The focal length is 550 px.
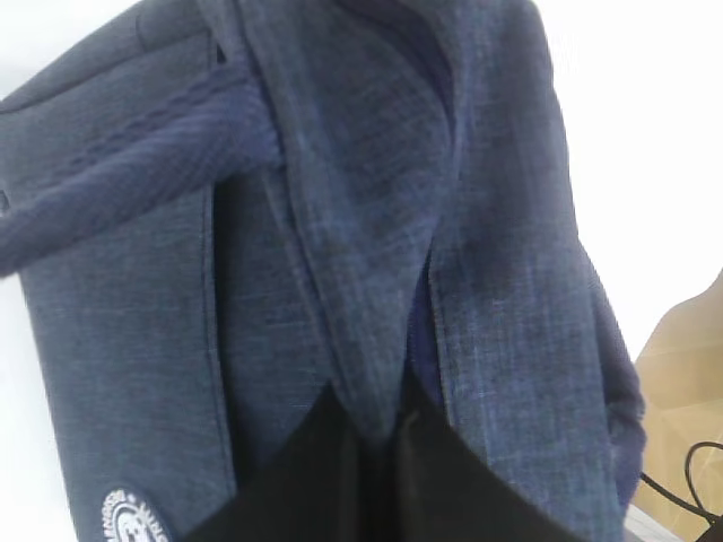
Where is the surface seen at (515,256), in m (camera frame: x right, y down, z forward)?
(0.035, 0.001, 0.127)

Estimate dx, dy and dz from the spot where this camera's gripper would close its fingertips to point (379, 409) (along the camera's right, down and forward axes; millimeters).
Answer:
(1, -5, -25)

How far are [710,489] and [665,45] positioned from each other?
133.5 centimetres

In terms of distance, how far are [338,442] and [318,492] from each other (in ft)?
0.04

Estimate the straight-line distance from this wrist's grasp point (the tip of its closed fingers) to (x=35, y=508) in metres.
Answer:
0.20

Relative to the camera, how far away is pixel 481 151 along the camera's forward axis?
12.6 cm

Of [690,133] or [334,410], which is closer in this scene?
[334,410]

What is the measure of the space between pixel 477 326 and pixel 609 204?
278mm

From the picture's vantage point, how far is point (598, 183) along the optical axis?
359mm

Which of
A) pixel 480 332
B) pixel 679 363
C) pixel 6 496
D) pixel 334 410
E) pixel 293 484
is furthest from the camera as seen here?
pixel 679 363

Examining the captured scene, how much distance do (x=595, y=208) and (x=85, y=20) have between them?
0.30 m

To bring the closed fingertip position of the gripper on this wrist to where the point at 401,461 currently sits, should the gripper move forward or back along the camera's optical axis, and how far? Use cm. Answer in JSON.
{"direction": "back", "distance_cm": 4.1}

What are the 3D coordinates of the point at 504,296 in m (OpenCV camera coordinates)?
(0.032, 0.010, 0.126)

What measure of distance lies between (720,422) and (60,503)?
1.52m

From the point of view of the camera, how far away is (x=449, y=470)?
0.08 m

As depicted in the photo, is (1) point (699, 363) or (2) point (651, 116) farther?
(1) point (699, 363)

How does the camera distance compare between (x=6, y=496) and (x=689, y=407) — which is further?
(x=689, y=407)

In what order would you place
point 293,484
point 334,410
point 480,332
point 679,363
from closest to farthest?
point 293,484, point 334,410, point 480,332, point 679,363

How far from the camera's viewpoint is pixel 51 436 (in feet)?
0.78

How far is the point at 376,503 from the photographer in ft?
0.30

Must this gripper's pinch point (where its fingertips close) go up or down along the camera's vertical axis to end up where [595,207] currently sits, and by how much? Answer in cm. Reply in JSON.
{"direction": "up", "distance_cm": 6.1}

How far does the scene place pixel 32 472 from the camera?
23.6 centimetres

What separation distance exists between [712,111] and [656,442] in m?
1.11

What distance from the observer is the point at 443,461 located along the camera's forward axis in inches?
3.10

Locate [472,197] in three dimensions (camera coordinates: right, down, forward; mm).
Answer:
(25, -13, 127)

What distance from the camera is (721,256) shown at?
0.40 m

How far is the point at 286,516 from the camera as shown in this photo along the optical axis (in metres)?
0.07
